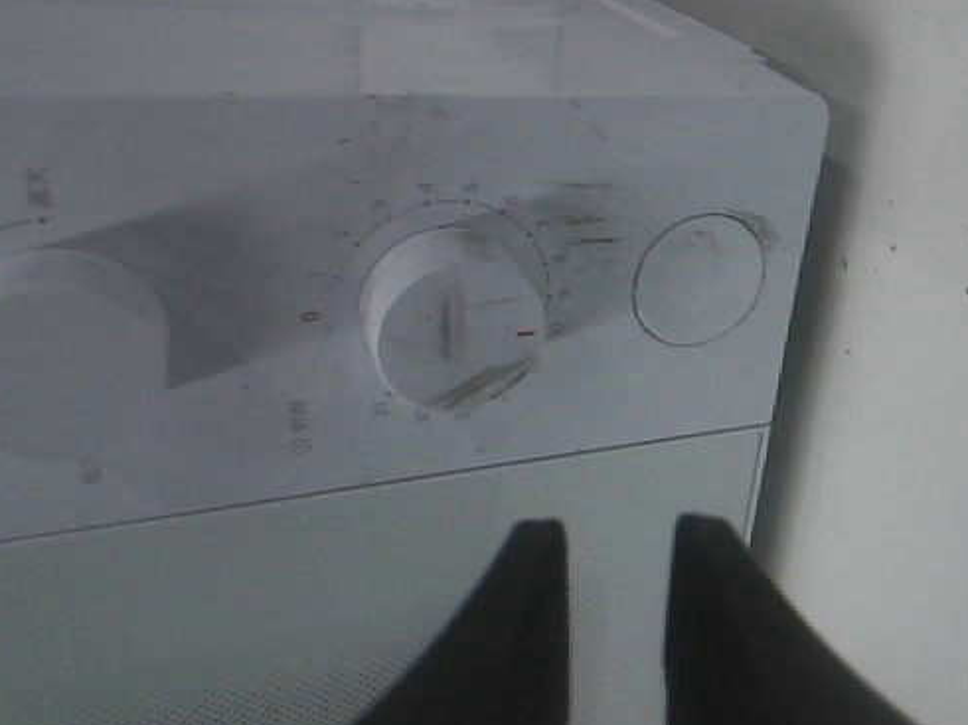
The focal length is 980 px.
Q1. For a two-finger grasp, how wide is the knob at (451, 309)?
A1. about 3.6 centimetres

